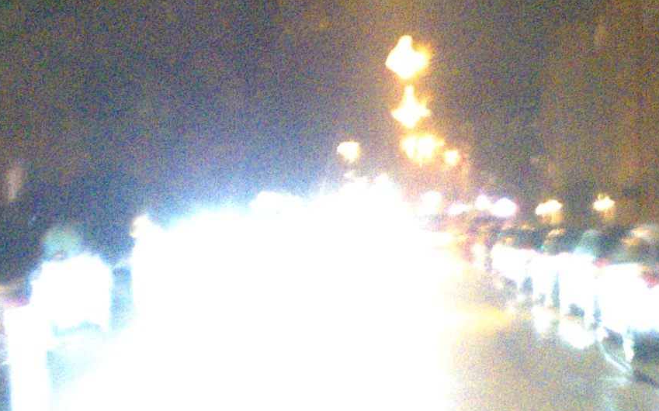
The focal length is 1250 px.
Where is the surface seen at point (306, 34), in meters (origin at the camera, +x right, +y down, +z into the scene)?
(-0.51, -3.81, 29.59)

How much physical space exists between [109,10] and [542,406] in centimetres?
2132

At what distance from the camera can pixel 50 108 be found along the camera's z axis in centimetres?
6379

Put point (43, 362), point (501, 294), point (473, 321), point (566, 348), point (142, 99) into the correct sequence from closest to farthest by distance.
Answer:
point (43, 362)
point (566, 348)
point (473, 321)
point (501, 294)
point (142, 99)

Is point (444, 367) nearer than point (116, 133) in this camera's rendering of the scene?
Yes

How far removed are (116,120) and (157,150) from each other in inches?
499

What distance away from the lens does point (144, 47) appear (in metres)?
39.4

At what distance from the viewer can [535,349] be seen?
15.4 m

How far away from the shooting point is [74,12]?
29.2 m

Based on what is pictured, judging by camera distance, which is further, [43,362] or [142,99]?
[142,99]

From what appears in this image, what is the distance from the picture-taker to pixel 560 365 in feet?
44.0

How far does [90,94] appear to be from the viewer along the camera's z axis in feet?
135

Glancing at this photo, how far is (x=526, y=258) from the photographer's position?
2958 centimetres

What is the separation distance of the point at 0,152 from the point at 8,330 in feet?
167

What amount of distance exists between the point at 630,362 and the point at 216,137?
1582 inches

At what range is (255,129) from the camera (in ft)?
253

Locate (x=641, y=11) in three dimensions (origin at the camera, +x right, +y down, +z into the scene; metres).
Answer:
(15.87, -9.48, 62.68)

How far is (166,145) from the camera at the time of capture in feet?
174

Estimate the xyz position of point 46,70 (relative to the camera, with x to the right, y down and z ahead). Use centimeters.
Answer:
(-1377, -627, 6336)

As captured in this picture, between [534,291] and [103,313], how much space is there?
1303cm

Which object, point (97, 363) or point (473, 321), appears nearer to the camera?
point (97, 363)

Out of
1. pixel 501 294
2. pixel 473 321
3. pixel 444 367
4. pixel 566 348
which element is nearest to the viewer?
pixel 444 367

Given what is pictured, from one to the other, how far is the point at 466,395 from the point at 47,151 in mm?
54800
